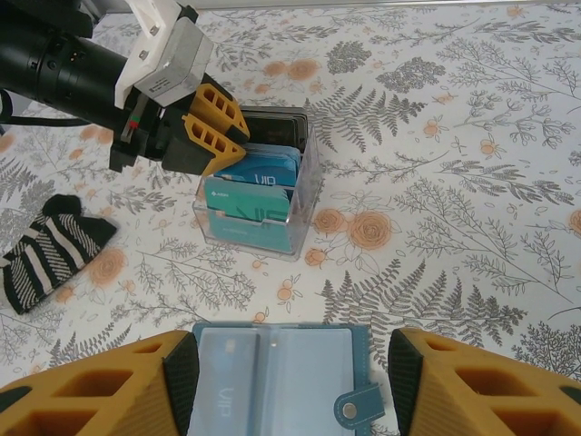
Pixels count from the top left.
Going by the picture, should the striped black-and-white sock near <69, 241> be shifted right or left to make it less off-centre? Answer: right
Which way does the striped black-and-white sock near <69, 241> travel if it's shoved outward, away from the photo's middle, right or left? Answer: left
